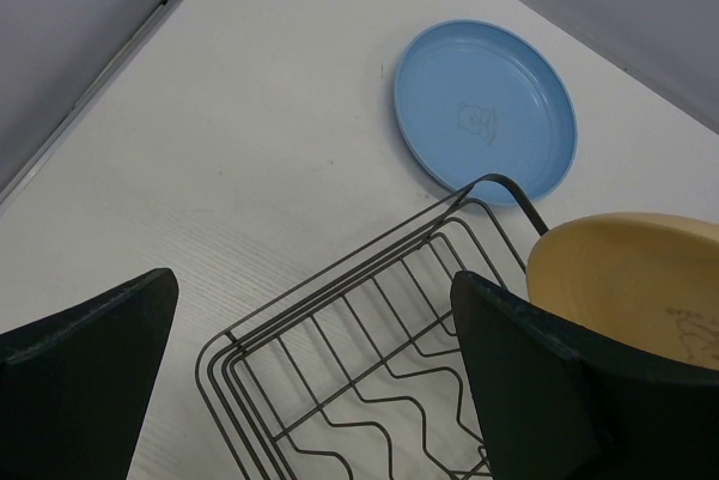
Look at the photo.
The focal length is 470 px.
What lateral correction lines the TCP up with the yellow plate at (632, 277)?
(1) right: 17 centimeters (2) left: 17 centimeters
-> 1
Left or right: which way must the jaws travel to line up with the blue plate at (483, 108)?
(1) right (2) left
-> 1
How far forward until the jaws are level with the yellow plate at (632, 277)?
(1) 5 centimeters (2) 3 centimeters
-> 1
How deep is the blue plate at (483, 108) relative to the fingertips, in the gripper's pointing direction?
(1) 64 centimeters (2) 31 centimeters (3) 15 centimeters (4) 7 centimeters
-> 2
